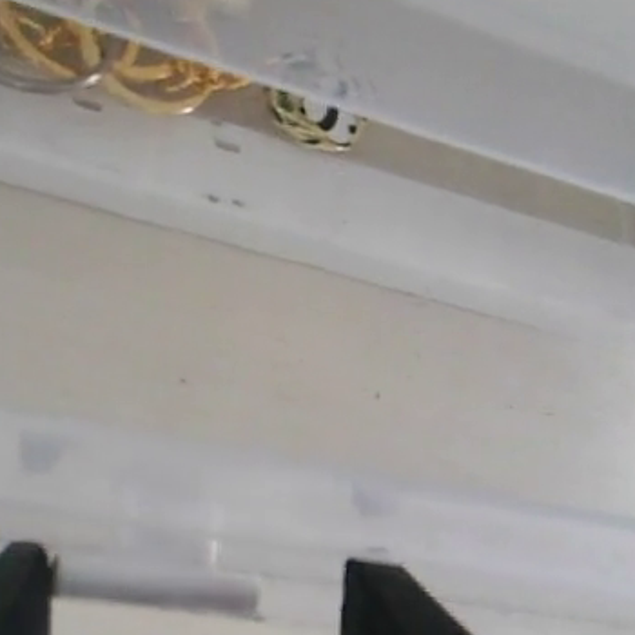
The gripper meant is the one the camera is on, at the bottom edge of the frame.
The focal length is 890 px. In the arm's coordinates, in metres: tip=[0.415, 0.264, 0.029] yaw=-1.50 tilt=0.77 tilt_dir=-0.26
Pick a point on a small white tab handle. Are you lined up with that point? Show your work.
Small white tab handle: at (156, 592)
Going straight down, the gripper lands at: (137, 630)
Offset right in the image ≈ 0.003 m
Offset up in the image ≈ 0.007 m
Image right, in the arm's axes = (cos(yaw), sin(yaw)) = (cos(-1.50), sin(-1.50)) = (0.071, -0.997)
Image up, in the arm's axes = (-sin(yaw), cos(yaw)) = (0.997, 0.071)
Move = offset right × image right + offset up × image up = 0.003 × (0.071, -0.997) + 0.007 × (0.997, 0.071) = (0.007, -0.002) m
Target = tip + move = (0.415, 0.264) + (0.007, -0.002) = (0.422, 0.262) m
Length of the move = √(0.007² + (-0.002)²) = 0.007 m
Lined up (within 0.02 m)? 0.007 < 0.02, so yes
